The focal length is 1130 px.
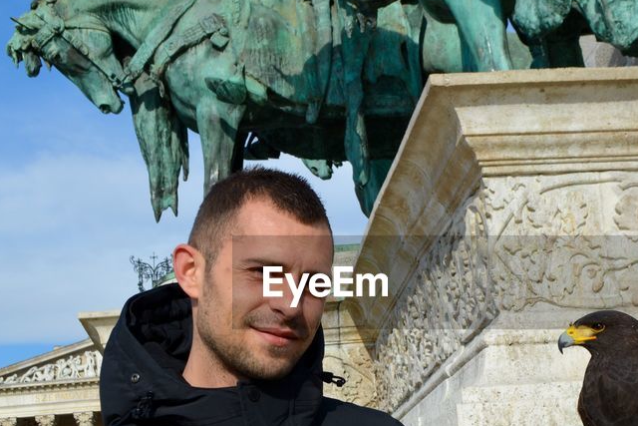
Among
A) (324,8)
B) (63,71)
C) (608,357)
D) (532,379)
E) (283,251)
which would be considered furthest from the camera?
(63,71)

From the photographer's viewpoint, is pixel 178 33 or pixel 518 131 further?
pixel 178 33

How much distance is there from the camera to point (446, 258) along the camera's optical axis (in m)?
6.16

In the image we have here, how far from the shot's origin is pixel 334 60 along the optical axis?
998cm

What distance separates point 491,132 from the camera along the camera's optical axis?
200 inches

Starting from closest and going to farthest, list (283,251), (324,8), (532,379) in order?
(283,251) → (532,379) → (324,8)

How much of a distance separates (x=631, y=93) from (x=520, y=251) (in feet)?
2.90

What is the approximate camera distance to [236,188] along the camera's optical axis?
171cm

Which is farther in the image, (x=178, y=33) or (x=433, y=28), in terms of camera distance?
(x=178, y=33)

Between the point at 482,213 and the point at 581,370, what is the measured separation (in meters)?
0.94

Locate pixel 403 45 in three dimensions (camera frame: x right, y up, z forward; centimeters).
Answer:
(72, 142, 963)

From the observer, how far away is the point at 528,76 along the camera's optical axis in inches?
197

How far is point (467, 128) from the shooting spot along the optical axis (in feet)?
16.7

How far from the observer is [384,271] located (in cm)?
807

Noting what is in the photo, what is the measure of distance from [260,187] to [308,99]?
8.61 m

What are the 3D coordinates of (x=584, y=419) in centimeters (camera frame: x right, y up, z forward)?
(51, -40, 211)

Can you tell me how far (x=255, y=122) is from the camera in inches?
429

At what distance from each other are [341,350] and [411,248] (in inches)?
110

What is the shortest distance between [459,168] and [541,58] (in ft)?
5.59

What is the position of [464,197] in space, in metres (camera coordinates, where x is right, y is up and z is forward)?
(0.73, 0.08, 5.62)

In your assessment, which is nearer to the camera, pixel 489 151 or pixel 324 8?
pixel 489 151

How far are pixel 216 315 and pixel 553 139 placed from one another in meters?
3.69

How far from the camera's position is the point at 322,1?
997 cm
